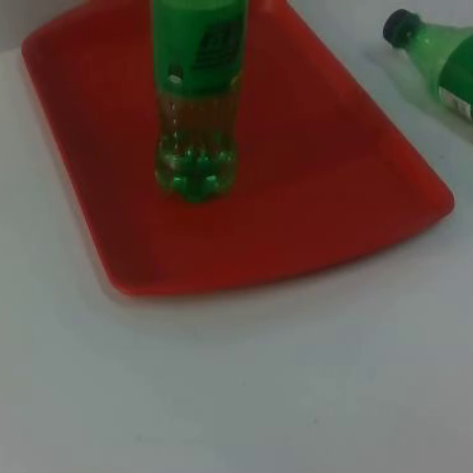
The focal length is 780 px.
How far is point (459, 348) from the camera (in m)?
0.49
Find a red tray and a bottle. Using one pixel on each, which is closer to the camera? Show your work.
Red tray: pixel (331, 189), depth ≈ 58.7 cm
Bottle: pixel (199, 34), depth ≈ 47.5 cm
Comparison: 47.5 < 58.7
Closer to the camera: bottle
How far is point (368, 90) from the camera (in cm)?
67.3
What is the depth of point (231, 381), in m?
0.48
